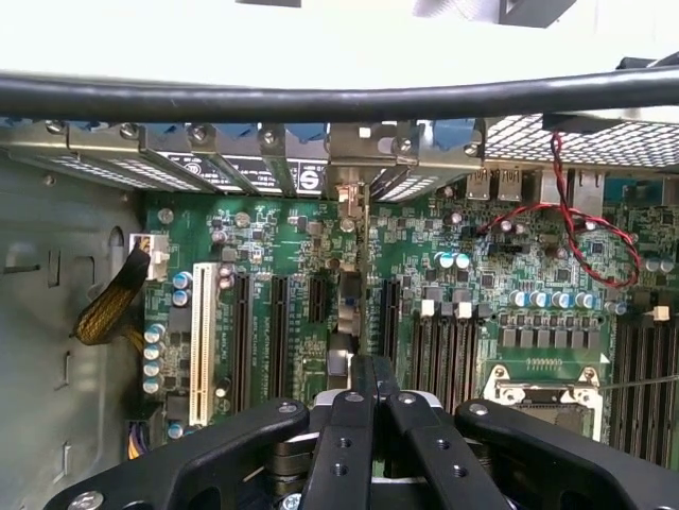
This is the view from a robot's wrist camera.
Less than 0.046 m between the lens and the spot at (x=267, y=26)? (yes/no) no
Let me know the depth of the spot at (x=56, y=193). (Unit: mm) ~159 mm
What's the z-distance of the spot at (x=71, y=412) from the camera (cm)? ~17.8 cm
